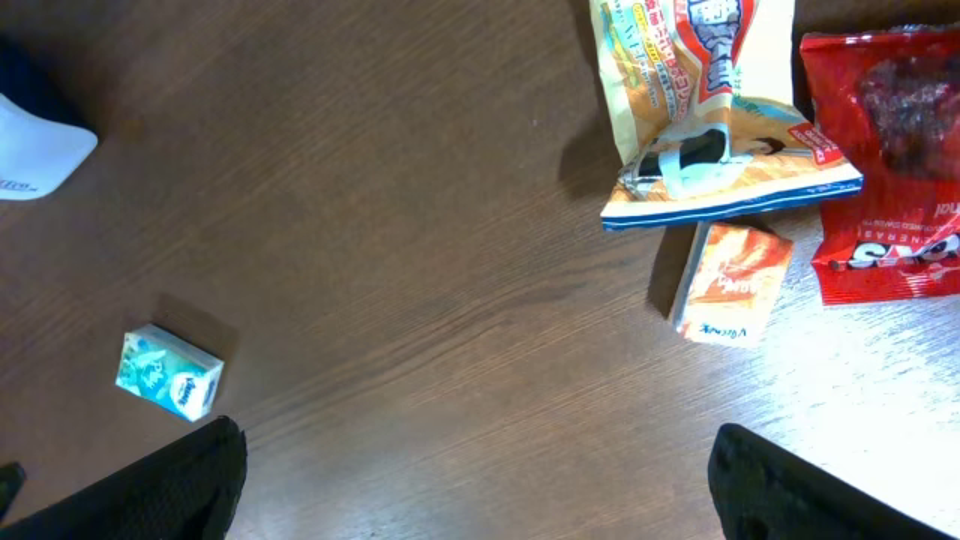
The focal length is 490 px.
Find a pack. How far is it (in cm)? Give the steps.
Pixel: (170, 372)
Edge pixels: (122, 349), (216, 393)
Size in pixels = sqrt((216 - 122)**2 + (393 - 349)**2) = 104 px
Real size ~ 8.0 cm
Distance = focal length * real size / size in pixels = 490 * 8.0 / 104 = 37.7 cm
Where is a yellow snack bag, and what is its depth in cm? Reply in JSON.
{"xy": [719, 104], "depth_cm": 25.6}
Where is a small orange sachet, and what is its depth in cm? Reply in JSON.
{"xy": [732, 281], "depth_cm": 30.3}
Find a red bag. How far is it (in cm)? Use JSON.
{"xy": [885, 150], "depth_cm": 26.7}
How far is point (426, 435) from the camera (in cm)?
39.2
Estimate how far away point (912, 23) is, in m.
0.278
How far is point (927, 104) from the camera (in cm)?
25.4
